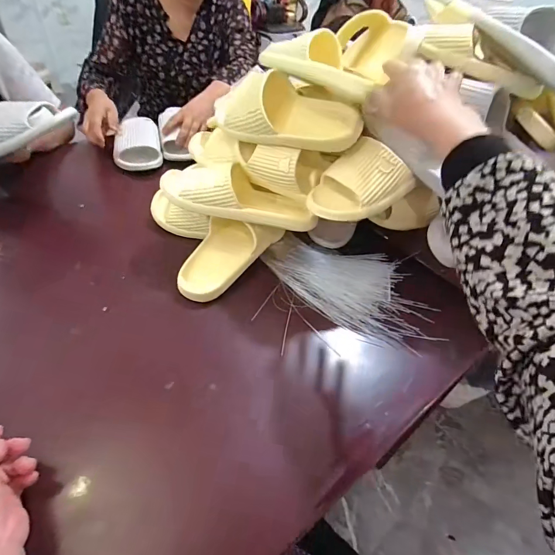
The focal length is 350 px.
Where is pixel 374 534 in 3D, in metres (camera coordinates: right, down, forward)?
(0.287, 0.758, 1.041)

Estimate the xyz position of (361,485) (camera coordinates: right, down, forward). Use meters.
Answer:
(0.269, 0.666, 1.130)

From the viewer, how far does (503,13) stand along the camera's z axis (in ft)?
1.776

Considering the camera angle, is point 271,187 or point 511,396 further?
point 271,187

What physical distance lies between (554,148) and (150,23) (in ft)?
3.624

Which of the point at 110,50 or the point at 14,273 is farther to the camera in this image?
the point at 110,50

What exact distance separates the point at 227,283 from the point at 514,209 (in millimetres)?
425

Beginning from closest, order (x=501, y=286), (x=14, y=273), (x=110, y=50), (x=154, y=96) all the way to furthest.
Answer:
(x=501, y=286) < (x=14, y=273) < (x=110, y=50) < (x=154, y=96)

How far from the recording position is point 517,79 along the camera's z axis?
0.561m

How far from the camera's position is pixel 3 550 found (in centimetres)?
29.5

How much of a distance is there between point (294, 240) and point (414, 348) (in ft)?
0.965

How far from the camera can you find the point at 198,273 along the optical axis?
23.47 inches

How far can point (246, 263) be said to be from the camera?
2.000 feet

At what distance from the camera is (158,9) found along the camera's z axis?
1.048 metres

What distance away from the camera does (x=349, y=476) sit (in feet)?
1.429

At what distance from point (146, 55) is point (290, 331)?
1.037m

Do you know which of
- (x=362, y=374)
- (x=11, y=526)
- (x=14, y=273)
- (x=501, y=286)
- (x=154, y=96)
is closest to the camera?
(x=501, y=286)

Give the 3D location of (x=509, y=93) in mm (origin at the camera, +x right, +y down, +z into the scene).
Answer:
(373, -296, 568)

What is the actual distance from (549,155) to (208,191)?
22.67 inches

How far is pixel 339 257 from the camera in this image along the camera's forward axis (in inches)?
26.26

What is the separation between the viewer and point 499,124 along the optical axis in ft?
1.945

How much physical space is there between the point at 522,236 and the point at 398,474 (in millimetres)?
1106

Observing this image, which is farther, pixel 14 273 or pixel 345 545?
pixel 14 273
